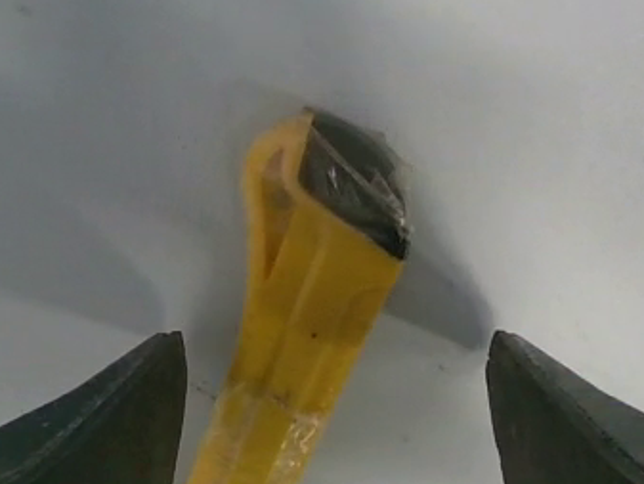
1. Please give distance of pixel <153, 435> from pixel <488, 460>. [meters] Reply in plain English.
Around 0.082 m.
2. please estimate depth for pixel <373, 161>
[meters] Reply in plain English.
About 0.135 m.
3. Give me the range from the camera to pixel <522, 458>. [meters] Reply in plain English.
The camera is 0.121 m from pixel <522, 458>.
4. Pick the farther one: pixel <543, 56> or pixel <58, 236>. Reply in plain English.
Pixel <58, 236> sits farther back.
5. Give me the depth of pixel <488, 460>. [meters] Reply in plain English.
Roughly 0.170 m from the viewpoint.
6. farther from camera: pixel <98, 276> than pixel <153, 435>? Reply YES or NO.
YES
